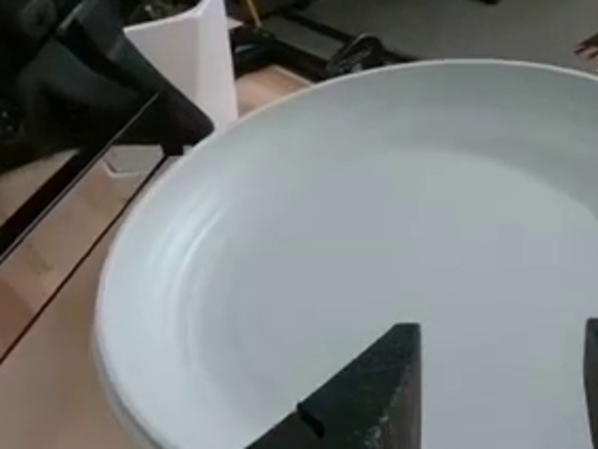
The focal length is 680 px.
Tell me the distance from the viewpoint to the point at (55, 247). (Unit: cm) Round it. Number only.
57
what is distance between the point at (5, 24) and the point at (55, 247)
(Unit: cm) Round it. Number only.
28
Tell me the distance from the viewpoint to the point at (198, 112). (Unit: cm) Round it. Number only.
35
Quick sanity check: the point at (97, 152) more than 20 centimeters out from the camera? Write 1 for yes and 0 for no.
1
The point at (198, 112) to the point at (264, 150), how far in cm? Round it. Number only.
11
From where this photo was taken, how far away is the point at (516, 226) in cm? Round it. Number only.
21
